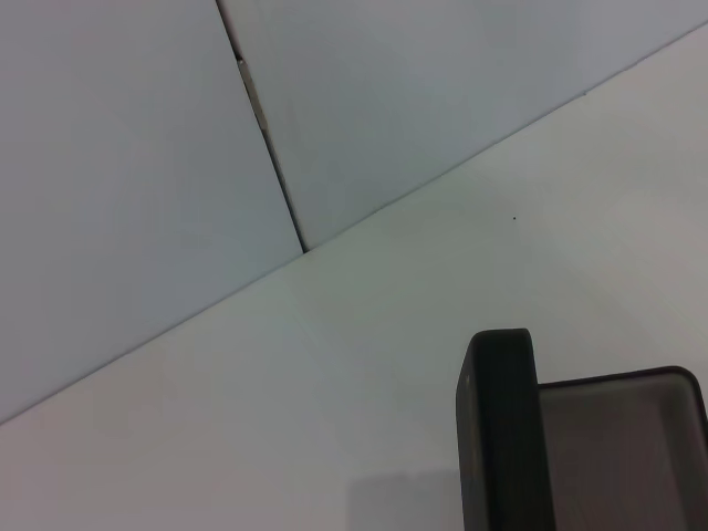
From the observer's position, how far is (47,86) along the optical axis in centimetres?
30.2

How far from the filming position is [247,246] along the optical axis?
0.427 metres

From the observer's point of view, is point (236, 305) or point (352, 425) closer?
point (352, 425)

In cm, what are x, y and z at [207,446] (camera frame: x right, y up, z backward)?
(-7.8, -10.0, -37.9)

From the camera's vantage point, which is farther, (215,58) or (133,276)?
(133,276)

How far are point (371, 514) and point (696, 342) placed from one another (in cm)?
19.7

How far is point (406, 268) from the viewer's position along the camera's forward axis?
438 mm

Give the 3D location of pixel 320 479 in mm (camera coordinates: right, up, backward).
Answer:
(-14, -111, -355)

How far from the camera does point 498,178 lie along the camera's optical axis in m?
0.477

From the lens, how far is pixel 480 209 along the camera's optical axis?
18.15 inches

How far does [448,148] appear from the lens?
0.473 meters

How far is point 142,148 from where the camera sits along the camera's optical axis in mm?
345

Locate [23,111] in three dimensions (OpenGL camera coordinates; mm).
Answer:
(-144, 70, -304)

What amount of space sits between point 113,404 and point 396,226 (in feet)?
0.704

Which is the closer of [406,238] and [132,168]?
[132,168]

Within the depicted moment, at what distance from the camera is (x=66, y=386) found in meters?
0.420

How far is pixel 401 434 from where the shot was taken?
0.363 metres

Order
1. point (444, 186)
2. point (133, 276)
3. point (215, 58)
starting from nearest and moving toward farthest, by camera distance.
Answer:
point (215, 58) < point (133, 276) < point (444, 186)

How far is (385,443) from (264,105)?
19.4 cm

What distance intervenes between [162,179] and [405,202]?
0.181 m

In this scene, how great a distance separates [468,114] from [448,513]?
0.264 meters

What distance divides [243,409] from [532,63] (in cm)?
30.1

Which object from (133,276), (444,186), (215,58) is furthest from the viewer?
(444,186)
